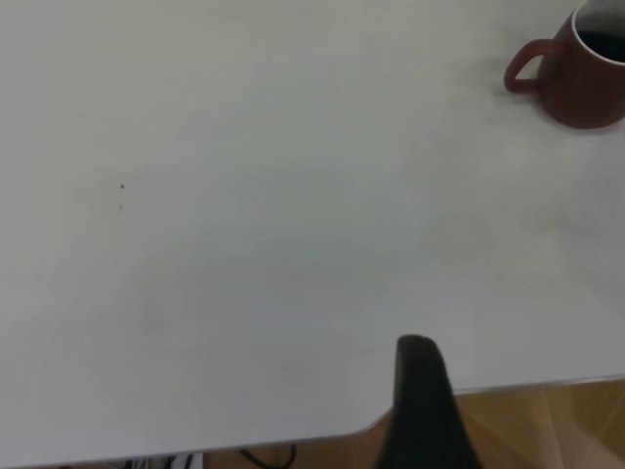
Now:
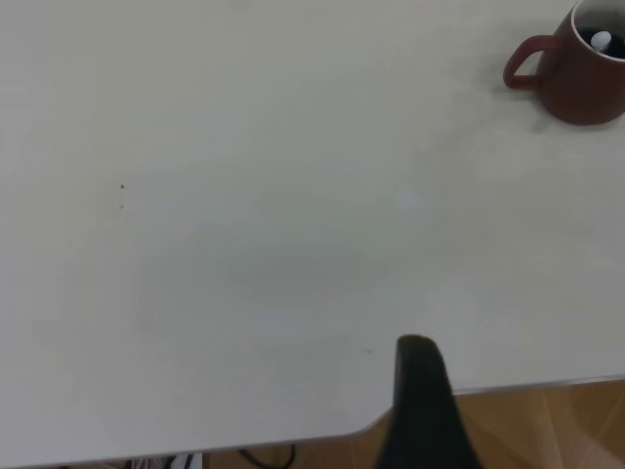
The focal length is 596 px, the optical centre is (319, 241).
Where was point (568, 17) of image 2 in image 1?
[569, 21]
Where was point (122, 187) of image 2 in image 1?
[126, 188]
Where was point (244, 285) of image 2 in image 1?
[246, 287]
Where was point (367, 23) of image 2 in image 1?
[369, 26]
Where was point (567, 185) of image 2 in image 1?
[568, 188]
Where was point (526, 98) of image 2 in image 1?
[527, 101]
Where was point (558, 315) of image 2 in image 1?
[557, 317]
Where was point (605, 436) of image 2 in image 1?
[606, 436]
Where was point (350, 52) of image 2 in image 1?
[352, 54]
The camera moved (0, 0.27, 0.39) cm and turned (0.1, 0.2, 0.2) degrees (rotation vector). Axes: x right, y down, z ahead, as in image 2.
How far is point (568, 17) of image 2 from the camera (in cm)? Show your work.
Same point in image 1: (569, 21)
Lens distortion: small
Without the rotation = (569, 21) rotated by (-0.1, -0.2, -0.2) degrees = (566, 22)
Disparity in y = 22 - 17 = 5 px, too small to triangulate
Estimated depth ~ 48.7 cm
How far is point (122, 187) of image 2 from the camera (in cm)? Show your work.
Same point in image 1: (126, 188)
Lens distortion: small
Without the rotation = (126, 188) rotated by (-0.1, -0.2, -0.2) degrees = (124, 190)
Disparity in y = 190 - 187 = 3 px, too small to triangulate
Estimated depth ~ 52.6 cm
